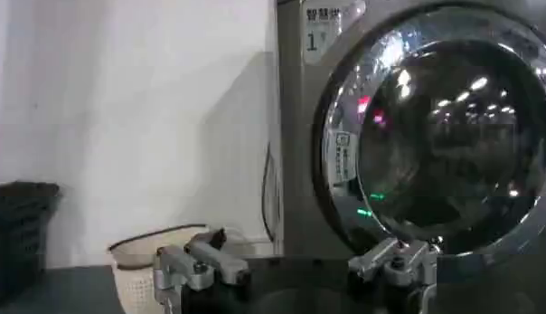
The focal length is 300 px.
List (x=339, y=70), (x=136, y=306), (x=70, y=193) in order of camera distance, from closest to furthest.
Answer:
(x=339, y=70) → (x=136, y=306) → (x=70, y=193)

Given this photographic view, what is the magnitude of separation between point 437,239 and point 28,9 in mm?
1655

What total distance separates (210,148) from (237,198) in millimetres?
248

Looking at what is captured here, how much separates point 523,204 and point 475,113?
225 millimetres

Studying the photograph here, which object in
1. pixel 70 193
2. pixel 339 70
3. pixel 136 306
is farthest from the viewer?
pixel 70 193

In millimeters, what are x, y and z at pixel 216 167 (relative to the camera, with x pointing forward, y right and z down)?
(1310, -246, 48)

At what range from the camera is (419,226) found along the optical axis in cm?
67.2

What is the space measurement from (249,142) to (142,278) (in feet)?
2.220

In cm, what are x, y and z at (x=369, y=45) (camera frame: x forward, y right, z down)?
(59.8, 19.3, -22.3)

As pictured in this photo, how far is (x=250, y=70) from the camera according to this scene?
130.7 cm

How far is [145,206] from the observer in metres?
1.296

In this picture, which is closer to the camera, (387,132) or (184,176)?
(387,132)

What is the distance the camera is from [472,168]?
671mm

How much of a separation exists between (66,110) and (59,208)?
1.362 feet

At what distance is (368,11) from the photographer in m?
0.614

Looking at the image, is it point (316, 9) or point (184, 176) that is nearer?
point (316, 9)

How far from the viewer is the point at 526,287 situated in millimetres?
736

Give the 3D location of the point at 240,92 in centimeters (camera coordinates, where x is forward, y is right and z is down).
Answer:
(130.7, -14.3, -27.8)

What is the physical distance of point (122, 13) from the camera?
1.248m

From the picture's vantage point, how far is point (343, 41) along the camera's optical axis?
62.0 centimetres

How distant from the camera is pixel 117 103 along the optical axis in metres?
1.270

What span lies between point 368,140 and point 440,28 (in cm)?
26.4

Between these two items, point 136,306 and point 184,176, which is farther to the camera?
point 184,176
